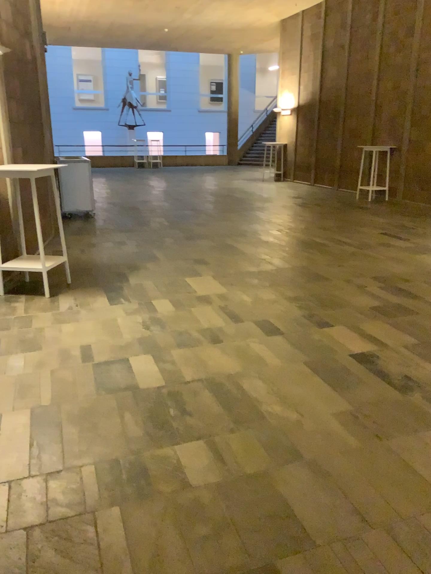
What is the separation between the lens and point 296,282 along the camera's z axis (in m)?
4.81

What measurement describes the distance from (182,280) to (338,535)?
3268mm

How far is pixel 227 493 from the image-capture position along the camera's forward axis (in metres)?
2.06

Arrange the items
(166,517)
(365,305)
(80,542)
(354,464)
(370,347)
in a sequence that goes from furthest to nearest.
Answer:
(365,305) → (370,347) → (354,464) → (166,517) → (80,542)

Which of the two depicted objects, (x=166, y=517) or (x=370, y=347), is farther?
(x=370, y=347)

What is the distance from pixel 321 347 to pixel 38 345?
80.5 inches

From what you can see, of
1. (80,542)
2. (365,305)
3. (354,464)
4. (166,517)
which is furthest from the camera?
(365,305)

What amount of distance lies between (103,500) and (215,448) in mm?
587

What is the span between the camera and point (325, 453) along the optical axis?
231cm

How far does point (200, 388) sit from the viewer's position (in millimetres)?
2891

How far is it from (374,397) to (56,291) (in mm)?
3076

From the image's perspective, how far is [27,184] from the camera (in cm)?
461

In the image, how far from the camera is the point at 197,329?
12.2 ft

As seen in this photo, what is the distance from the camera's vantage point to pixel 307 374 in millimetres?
3057

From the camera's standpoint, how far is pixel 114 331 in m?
3.68

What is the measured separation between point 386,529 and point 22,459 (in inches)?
64.1

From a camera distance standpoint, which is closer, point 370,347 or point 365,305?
point 370,347

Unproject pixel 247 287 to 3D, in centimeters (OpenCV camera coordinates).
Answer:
(32, 6, 468)

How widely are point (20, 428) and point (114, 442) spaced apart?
1.71 ft

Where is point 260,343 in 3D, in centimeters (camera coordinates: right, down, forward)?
(34, 46, 350)

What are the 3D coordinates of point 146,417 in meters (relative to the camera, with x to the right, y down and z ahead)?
(-0.37, 0.74, 2.59)

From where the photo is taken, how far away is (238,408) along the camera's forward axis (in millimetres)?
2682
